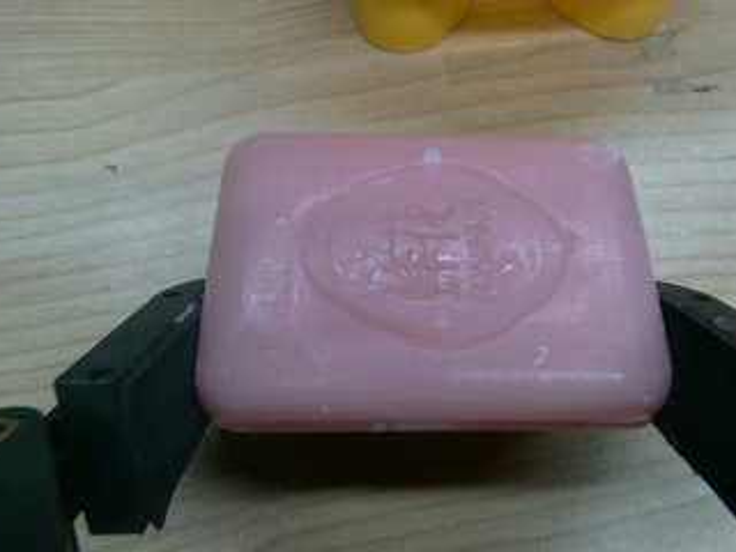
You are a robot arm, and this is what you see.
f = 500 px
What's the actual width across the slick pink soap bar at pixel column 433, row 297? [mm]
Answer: Approx. 45 millimetres
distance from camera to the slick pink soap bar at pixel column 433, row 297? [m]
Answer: Approx. 0.072 metres
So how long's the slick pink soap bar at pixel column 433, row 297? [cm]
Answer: Approx. 6.8 centimetres
